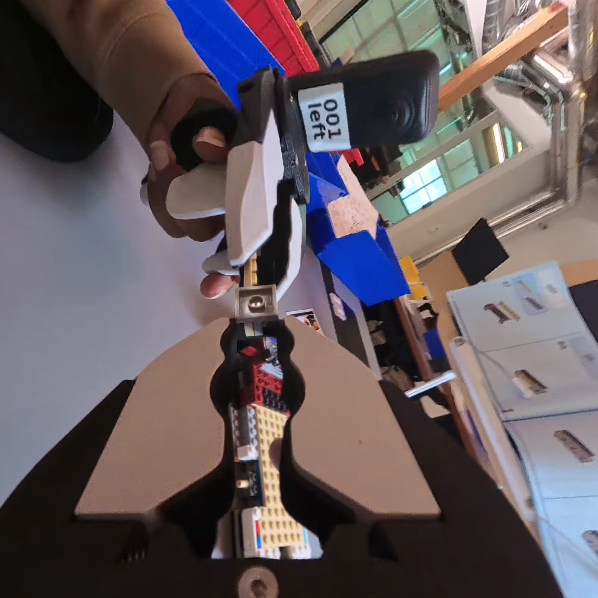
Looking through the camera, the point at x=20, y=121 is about 0.204 m away.
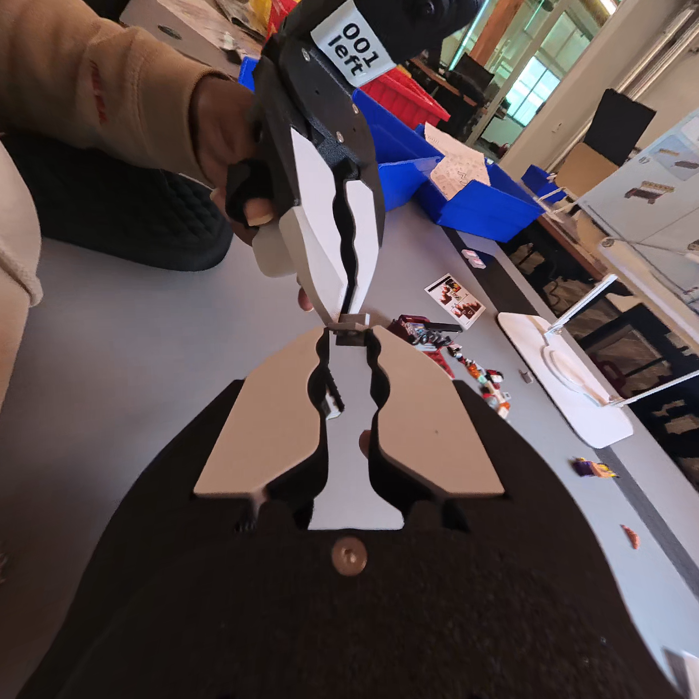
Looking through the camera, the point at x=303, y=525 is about 0.182 m away.
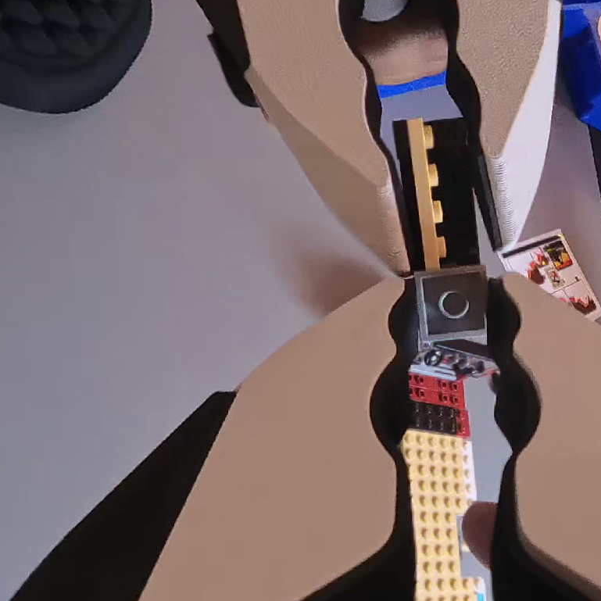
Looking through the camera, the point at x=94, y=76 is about 0.334 m away.
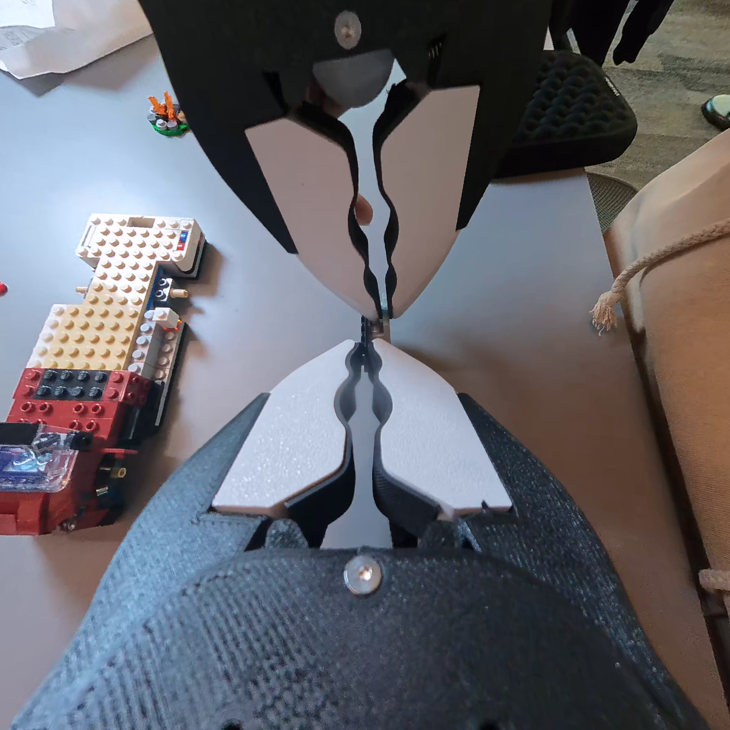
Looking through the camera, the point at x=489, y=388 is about 0.185 m away.
